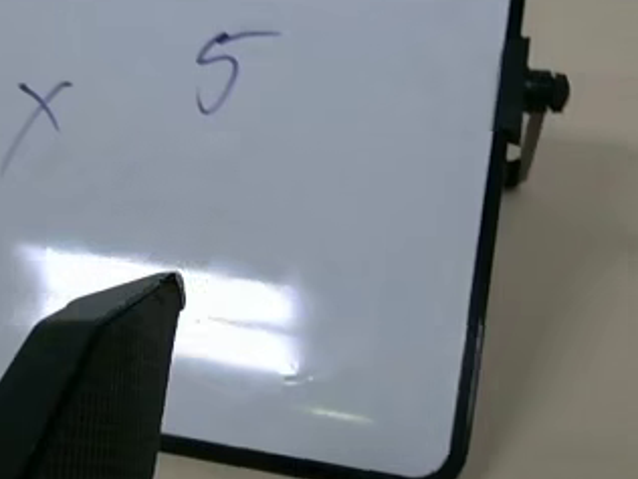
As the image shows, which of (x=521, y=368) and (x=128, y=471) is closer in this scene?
(x=128, y=471)

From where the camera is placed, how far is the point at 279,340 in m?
0.246

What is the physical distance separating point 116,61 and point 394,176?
0.110m

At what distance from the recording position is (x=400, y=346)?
0.787 ft

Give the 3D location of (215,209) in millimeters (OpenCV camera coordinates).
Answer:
(-34, -10, 263)

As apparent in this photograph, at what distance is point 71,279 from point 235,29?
103 millimetres

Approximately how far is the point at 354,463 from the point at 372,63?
5.16 inches

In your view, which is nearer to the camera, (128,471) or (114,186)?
(128,471)

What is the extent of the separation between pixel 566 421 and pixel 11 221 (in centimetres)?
19.2

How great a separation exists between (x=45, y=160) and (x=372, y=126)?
0.371ft

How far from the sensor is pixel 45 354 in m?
0.076

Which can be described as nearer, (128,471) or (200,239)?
(128,471)

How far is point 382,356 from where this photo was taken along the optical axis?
24.0 cm

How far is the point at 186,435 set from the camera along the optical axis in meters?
0.243

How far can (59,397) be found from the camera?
70 mm

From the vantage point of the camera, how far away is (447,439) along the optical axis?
0.230 metres

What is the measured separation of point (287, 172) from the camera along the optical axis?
0.263 meters

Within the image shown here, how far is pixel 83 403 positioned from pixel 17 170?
0.737ft

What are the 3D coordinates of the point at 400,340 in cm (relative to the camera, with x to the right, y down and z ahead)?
(2.5, 3.0, 24.1)

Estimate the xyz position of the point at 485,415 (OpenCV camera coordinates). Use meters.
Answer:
(0.051, 0.054, 0.242)

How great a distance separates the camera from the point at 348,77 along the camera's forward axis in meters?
0.270
